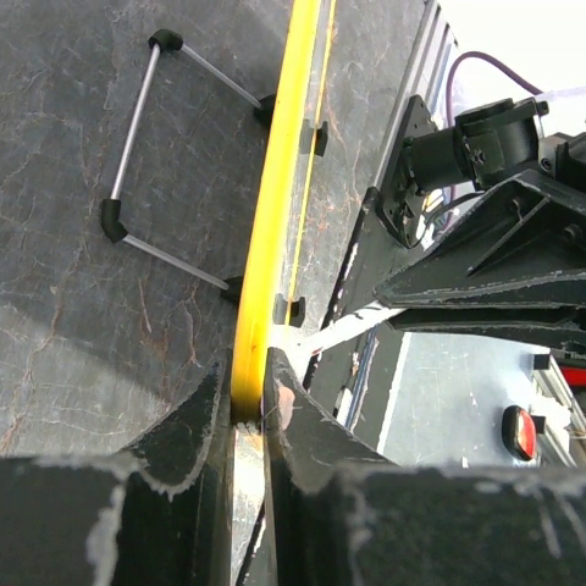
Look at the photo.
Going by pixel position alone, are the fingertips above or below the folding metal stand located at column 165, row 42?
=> below
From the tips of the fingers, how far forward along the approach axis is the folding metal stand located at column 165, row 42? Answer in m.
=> about 0.274 m
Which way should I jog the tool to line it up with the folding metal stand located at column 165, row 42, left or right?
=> left
